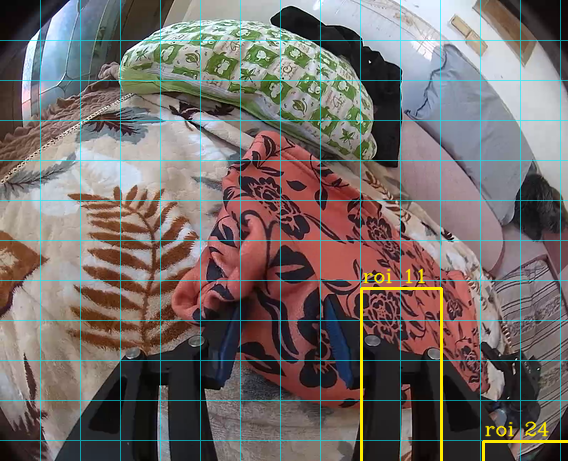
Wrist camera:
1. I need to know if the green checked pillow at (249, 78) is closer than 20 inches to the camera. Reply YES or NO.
YES
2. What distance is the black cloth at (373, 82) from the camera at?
15.0 inches
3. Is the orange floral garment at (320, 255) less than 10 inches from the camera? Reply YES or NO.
YES
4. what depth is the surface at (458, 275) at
13.7 inches
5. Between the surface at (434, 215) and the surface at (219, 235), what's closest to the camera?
The surface at (219, 235)
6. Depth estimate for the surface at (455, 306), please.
10.7 inches
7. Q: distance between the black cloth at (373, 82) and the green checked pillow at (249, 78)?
12.7 inches
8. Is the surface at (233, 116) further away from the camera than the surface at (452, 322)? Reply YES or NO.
YES
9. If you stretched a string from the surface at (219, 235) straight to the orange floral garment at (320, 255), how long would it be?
3.9 inches
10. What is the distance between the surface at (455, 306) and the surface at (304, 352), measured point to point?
12.9 inches
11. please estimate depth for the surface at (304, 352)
4.4 inches
